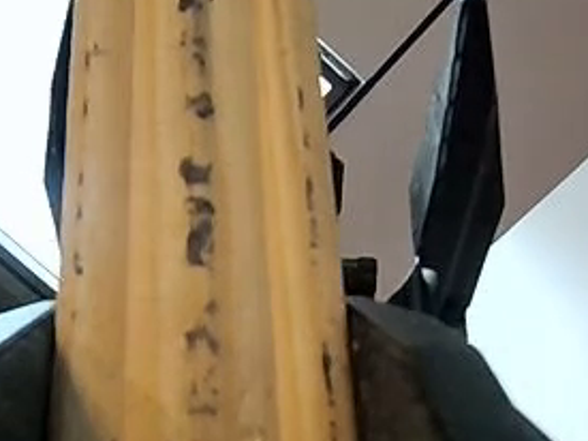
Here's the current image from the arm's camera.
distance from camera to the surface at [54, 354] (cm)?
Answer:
8.4 centimetres
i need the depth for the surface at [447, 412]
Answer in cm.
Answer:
6.9 centimetres
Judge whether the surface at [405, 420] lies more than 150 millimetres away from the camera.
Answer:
No
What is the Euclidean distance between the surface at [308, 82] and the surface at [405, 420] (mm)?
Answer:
55 millimetres
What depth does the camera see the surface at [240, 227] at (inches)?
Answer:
3.5 inches
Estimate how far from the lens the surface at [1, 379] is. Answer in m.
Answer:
0.071 metres
